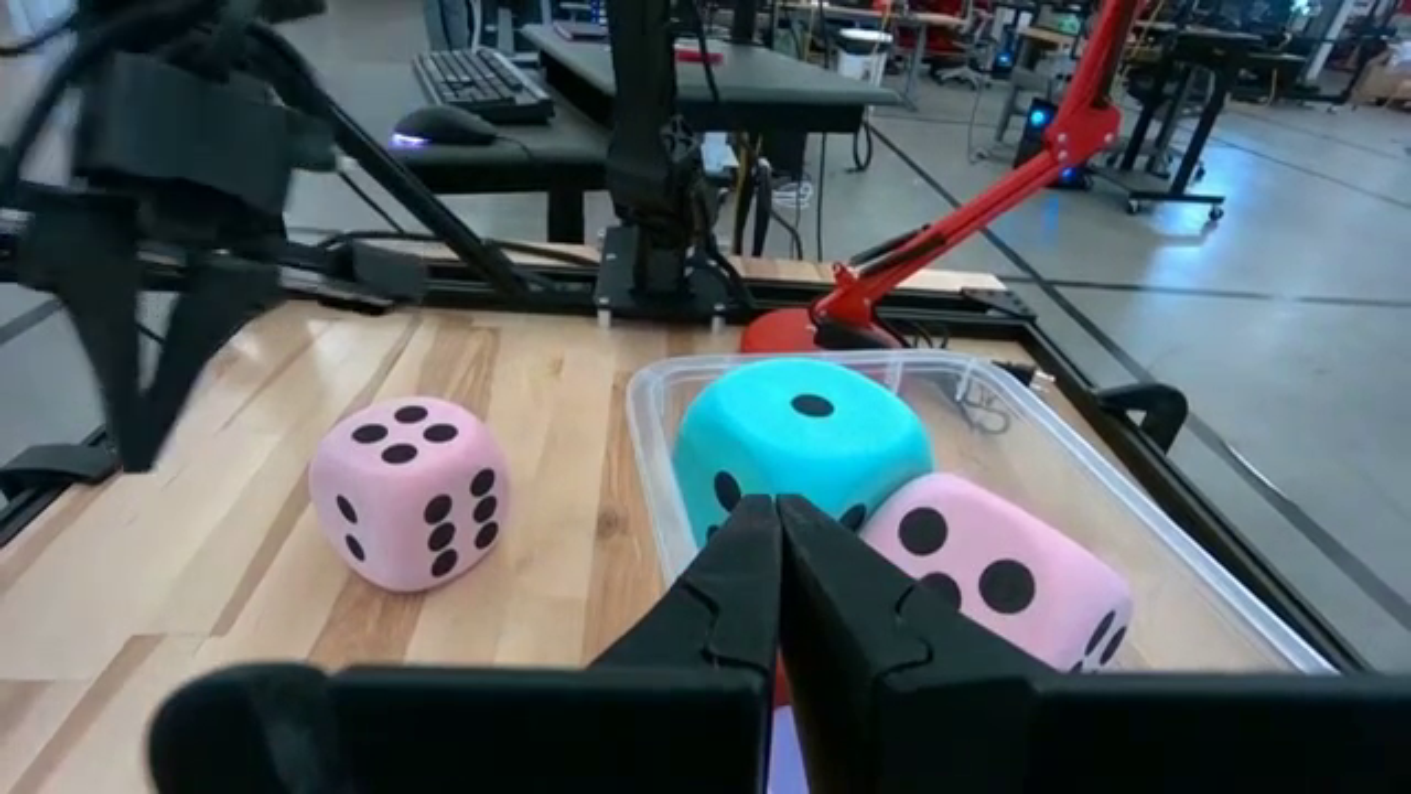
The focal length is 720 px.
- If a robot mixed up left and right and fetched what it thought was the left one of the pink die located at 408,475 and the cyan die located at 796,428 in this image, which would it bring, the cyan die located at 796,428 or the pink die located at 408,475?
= the cyan die
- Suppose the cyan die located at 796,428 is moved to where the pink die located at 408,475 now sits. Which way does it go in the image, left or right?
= left
